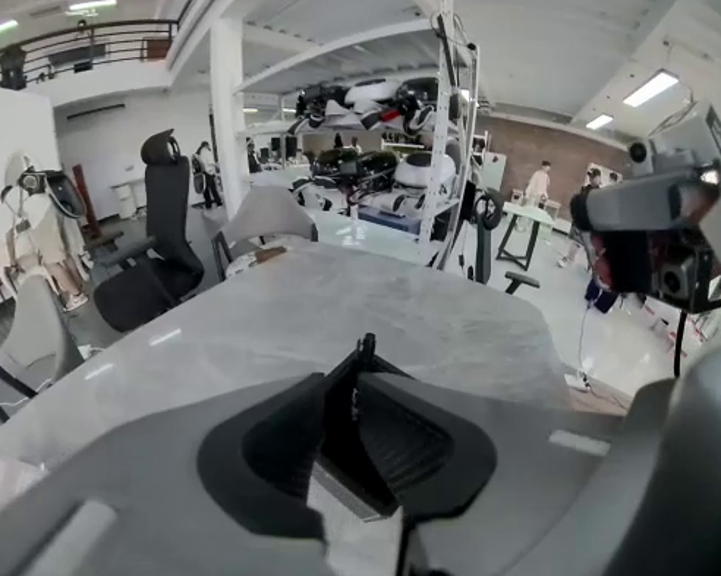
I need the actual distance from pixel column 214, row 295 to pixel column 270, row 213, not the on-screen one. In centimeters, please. About 84.0 centimeters.
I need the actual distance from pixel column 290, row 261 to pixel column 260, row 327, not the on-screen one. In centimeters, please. About 23.9 centimeters.
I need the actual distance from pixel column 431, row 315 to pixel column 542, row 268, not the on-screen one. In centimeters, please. About 369.0 centimeters.
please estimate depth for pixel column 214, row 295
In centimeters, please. About 41.9 centimeters from the camera.
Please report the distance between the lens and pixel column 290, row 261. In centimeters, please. Somewhere near 55.2 centimeters.
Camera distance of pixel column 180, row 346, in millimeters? Somewhere near 300 millimeters.
